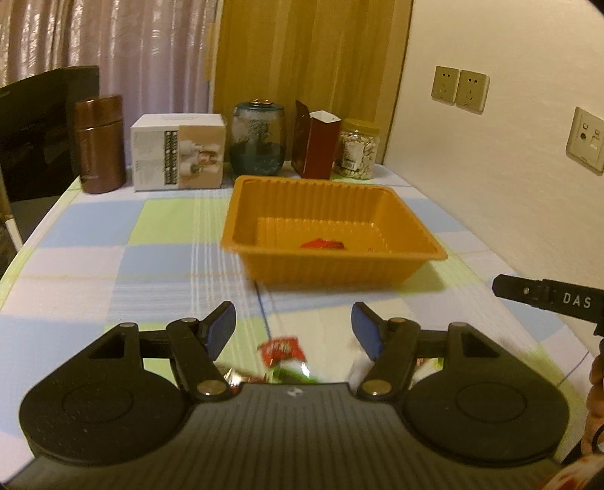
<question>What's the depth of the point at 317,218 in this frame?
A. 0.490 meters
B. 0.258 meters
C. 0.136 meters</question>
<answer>A</answer>
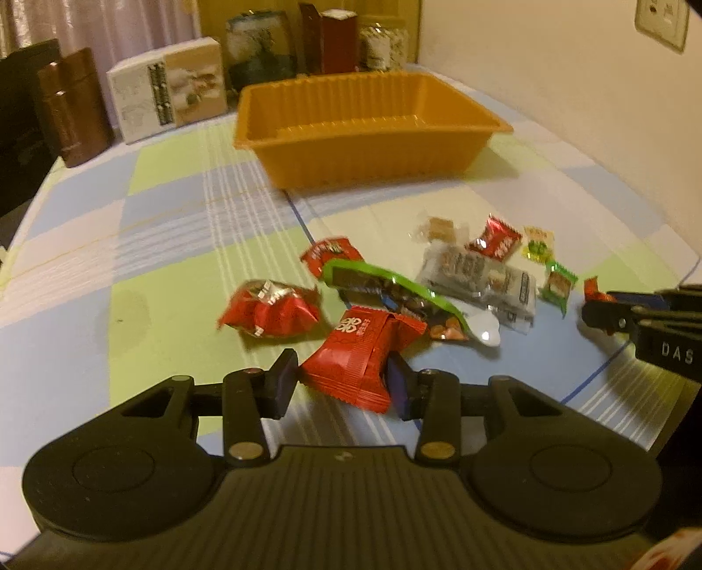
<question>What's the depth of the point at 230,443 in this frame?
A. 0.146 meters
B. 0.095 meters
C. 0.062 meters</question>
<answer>C</answer>
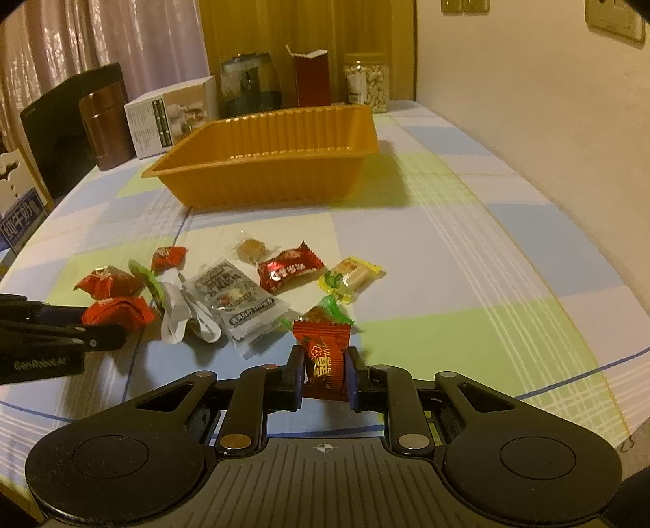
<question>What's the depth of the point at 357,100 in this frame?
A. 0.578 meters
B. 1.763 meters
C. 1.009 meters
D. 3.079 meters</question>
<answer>A</answer>
